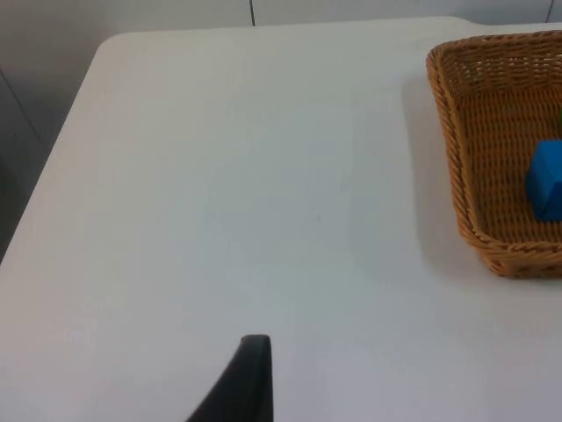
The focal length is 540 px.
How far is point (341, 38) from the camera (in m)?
0.719
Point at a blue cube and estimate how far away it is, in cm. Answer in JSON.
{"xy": [543, 180], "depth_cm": 46.1}
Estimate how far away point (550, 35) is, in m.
0.573
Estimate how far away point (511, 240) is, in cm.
46.9
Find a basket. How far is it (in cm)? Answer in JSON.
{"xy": [496, 83], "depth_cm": 60.2}
